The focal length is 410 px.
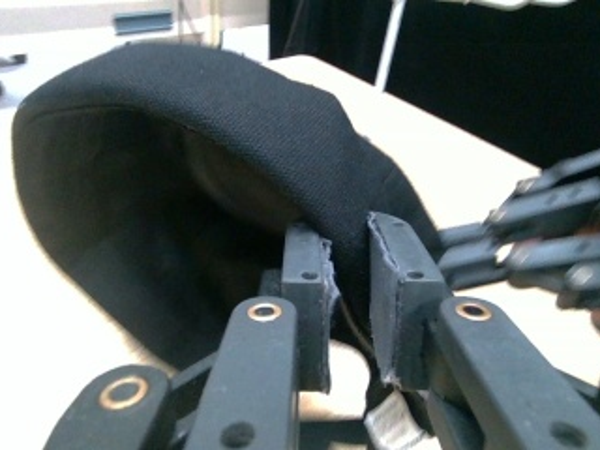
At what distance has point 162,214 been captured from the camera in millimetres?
183

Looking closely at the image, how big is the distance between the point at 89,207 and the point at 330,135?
116 mm

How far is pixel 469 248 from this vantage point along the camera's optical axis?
16.9 cm

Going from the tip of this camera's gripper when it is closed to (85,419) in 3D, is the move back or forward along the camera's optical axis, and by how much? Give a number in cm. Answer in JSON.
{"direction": "back", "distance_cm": 6.4}

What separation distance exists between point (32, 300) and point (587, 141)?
111.3cm

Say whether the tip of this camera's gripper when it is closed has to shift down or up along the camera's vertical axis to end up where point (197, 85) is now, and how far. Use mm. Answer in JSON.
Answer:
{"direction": "up", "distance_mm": 40}

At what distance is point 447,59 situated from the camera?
1.089 metres

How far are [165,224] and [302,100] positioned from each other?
10.5 centimetres

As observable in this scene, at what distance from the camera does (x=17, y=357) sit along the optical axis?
0.247 metres

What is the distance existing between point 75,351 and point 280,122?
0.232m

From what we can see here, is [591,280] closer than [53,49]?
Yes

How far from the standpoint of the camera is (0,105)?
1.483 metres

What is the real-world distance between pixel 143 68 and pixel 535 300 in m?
0.337

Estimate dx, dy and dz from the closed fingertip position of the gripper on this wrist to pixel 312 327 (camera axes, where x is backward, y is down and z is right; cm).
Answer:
(3.7, 1.2, -0.8)

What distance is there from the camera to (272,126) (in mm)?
95

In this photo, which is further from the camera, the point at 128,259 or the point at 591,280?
the point at 128,259

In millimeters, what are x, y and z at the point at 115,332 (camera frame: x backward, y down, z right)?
(-267, 71, -121)

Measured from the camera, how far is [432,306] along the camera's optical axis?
2.89 inches

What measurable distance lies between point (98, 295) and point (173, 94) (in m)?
0.133

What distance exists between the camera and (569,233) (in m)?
0.195

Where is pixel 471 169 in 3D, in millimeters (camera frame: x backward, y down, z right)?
(-481, -66, 204)

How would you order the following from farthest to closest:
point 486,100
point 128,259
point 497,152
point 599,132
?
1. point 486,100
2. point 599,132
3. point 497,152
4. point 128,259

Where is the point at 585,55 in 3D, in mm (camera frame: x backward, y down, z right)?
(-885, -375, 632)

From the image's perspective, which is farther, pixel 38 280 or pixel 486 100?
pixel 486 100

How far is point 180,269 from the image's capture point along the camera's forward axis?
19.6 centimetres

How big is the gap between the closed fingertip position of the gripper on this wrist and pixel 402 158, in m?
0.393

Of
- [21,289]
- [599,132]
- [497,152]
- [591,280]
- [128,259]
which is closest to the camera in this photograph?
[591,280]
